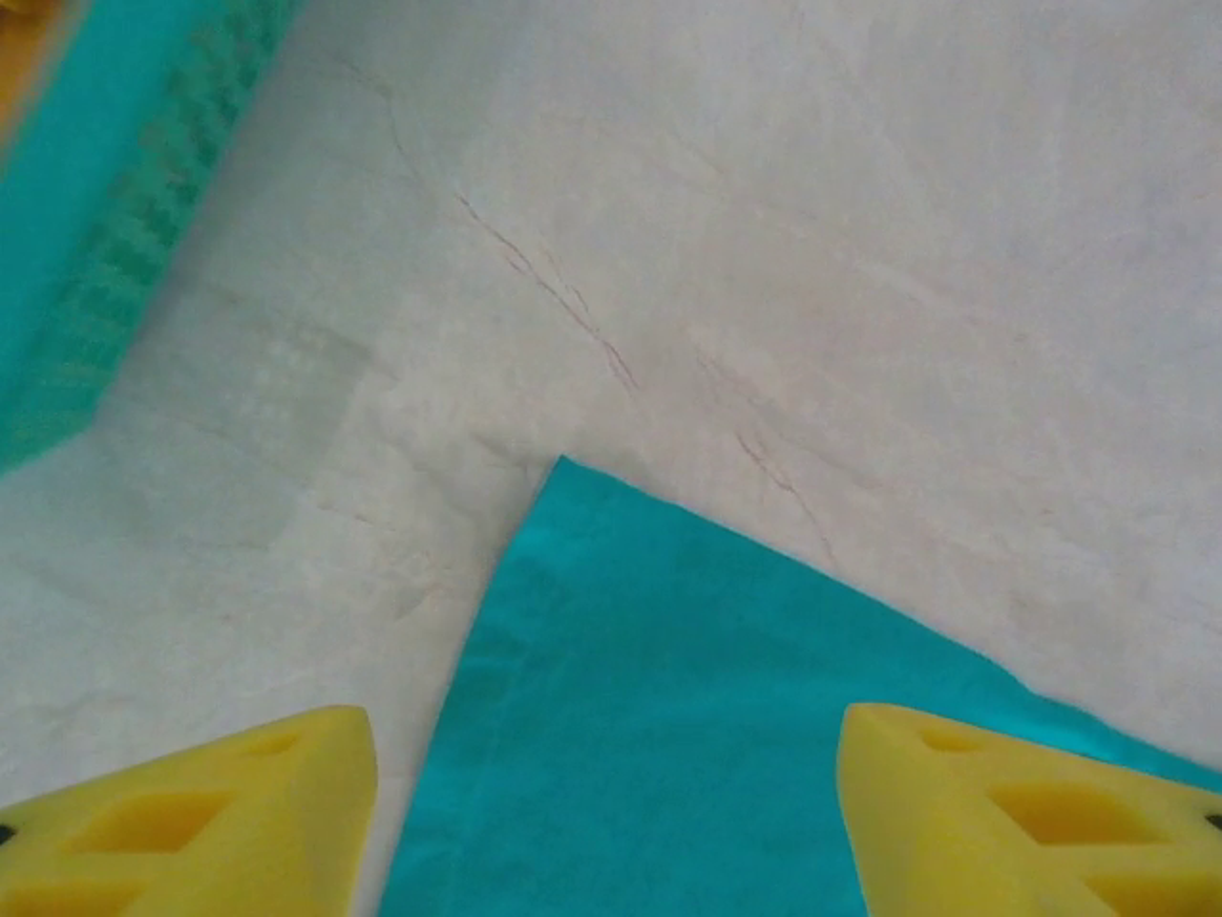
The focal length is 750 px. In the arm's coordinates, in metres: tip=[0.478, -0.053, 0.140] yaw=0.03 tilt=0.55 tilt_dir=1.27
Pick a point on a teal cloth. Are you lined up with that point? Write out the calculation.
Teal cloth: at (631, 763)
Where the gripper would land: (521, 617)
Gap right in the image ≈ 0.031 m
Gap up in the image ≈ -0.042 m
Image right, in the arm's axes = (cos(yaw), sin(yaw)) = (cos(0.03), sin(0.03)) = (1.000, 0.030)
Image up, in the arm's axes = (-sin(yaw), cos(yaw)) = (-0.030, 1.000)
Move = gap right × image right + gap up × image up = 0.031 × (1.000, 0.030) + (-0.042) × (-0.030, 1.000) = (0.032, -0.041) m
Target = tip + move = (0.478, -0.053) + (0.032, -0.041) = (0.510, -0.094) m
Distance to move = √(0.032² + (-0.041)²) = 0.052 m
Lined up (within 0.02 m)? 0.052 ≥ 0.02, so no
